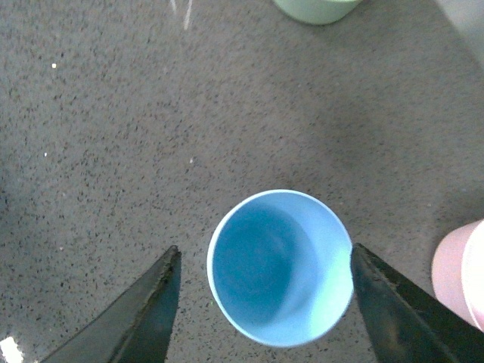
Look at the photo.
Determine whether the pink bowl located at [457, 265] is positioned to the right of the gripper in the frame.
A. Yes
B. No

A

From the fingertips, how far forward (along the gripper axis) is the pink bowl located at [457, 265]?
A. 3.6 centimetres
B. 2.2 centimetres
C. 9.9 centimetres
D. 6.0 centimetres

C

